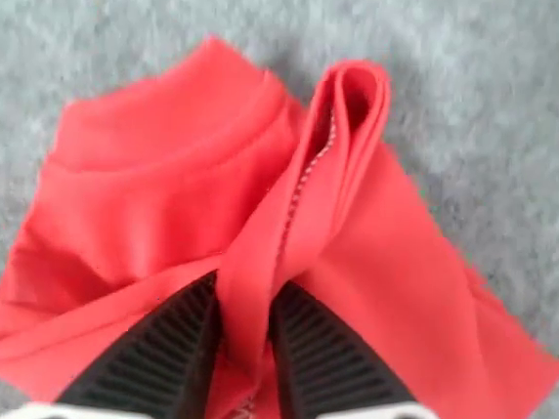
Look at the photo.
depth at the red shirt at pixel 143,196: 12.9 cm.
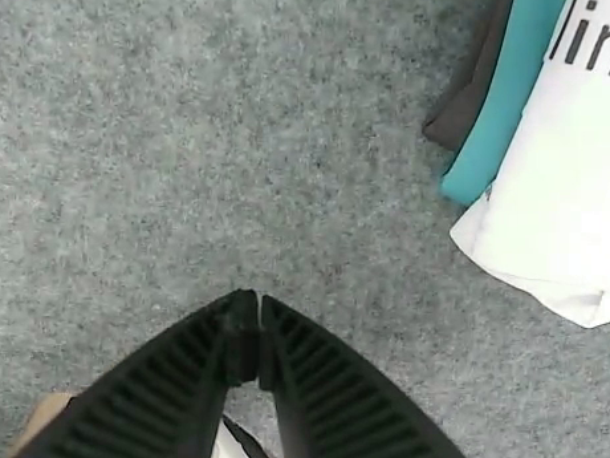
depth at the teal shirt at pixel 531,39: 18.5 cm.
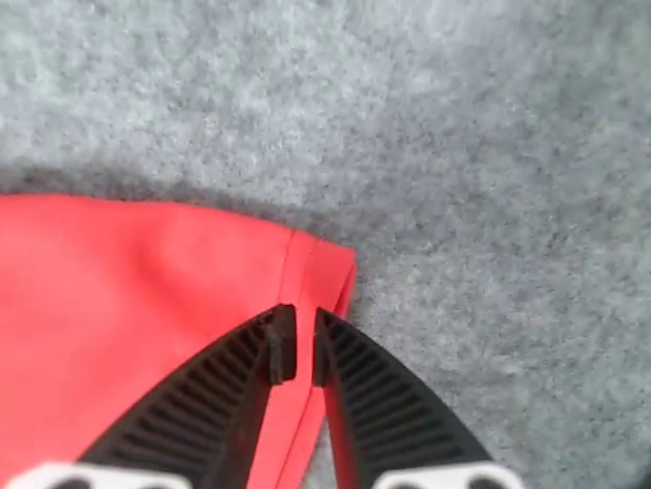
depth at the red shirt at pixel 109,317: 14.3 cm.
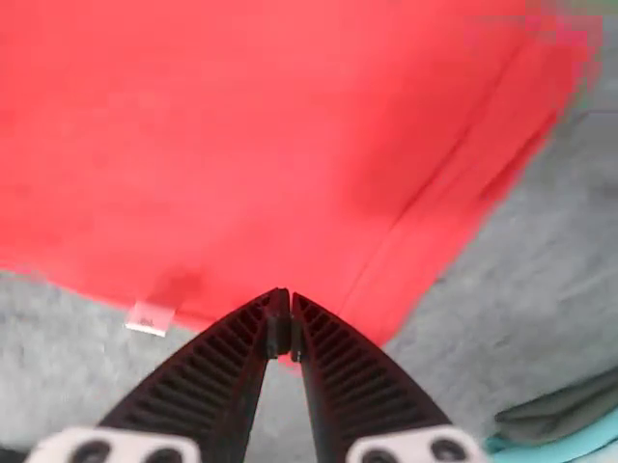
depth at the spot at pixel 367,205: 15.6 cm.
